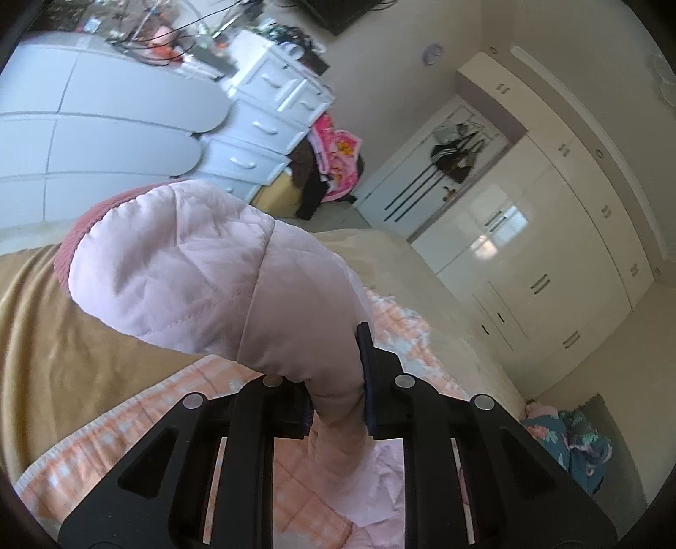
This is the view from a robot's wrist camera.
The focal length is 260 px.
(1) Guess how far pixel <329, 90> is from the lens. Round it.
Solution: 1.07 m.
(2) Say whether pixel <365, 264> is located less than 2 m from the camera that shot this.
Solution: Yep.
